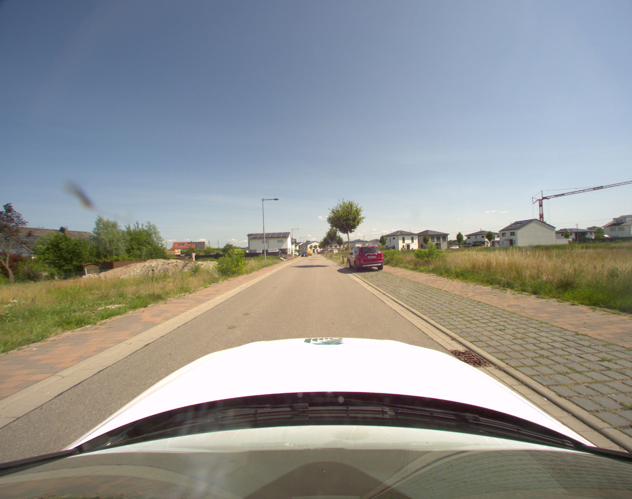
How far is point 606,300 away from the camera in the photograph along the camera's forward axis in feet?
16.3

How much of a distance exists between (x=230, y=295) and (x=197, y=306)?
181 centimetres

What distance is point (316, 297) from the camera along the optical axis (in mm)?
7561

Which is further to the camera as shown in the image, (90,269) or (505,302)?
(90,269)

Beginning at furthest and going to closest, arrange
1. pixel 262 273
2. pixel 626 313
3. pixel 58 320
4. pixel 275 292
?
pixel 262 273, pixel 275 292, pixel 58 320, pixel 626 313

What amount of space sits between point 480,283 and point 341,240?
62.8 metres

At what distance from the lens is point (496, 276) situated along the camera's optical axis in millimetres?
8195

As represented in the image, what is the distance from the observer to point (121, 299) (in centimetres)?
745

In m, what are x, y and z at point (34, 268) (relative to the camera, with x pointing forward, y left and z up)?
(28.58, 34.55, -2.43)

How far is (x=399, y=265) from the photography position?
16.8 m

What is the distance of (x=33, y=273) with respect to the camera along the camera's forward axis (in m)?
27.0

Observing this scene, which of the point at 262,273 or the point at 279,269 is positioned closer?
the point at 262,273

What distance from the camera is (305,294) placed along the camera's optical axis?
8.08 m

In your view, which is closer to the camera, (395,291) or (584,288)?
(584,288)

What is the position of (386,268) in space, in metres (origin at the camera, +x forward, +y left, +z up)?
(16.15, -4.52, -1.37)

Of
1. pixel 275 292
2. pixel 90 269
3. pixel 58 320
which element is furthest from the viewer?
pixel 90 269

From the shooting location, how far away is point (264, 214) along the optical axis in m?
23.0

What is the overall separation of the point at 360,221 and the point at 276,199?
27.4 feet

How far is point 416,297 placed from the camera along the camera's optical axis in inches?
276

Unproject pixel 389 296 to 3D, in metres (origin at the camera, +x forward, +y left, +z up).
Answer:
(7.34, -2.14, -1.50)

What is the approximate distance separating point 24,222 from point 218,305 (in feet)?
124

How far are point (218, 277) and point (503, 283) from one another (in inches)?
495

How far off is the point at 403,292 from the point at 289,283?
16.7 feet
